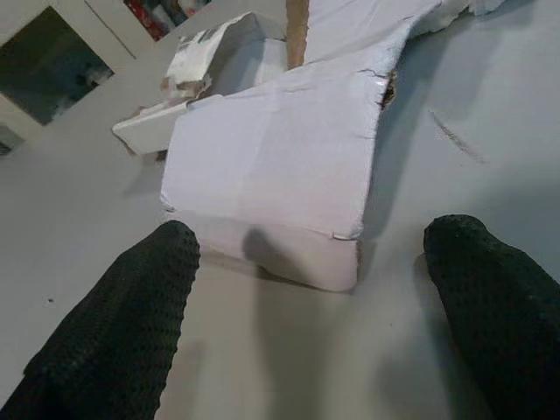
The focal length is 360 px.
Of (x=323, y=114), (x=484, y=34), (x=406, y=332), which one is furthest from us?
(x=484, y=34)

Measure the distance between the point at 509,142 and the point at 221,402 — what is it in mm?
120

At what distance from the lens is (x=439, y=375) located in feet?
0.28

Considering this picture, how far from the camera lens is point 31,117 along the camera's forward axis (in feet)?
2.87

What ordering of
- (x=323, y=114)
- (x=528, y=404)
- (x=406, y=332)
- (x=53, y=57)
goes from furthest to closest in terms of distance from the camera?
(x=53, y=57) → (x=323, y=114) → (x=406, y=332) → (x=528, y=404)

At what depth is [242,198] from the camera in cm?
13.1

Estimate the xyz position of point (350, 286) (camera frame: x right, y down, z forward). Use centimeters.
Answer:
(2.0, 2.3, 10.9)

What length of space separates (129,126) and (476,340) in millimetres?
202

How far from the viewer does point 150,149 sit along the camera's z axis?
216 mm

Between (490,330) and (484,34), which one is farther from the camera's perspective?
(484,34)

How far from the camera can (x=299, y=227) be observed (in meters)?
0.11

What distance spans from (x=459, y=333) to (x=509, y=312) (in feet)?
0.06

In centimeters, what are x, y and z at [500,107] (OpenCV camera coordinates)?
(7.5, -3.5, 12.3)

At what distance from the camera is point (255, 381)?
106 mm

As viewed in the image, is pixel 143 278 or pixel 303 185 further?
pixel 303 185

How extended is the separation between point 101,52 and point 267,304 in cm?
91.9

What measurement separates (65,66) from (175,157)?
0.92 meters

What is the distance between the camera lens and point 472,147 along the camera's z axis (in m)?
0.12

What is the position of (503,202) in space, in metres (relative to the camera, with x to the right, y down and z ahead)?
(0.063, -0.002, 0.102)

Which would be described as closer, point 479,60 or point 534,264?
point 534,264

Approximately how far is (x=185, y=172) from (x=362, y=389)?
0.11 metres

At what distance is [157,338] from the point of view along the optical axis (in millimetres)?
73

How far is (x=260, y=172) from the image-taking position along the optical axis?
5.05 inches
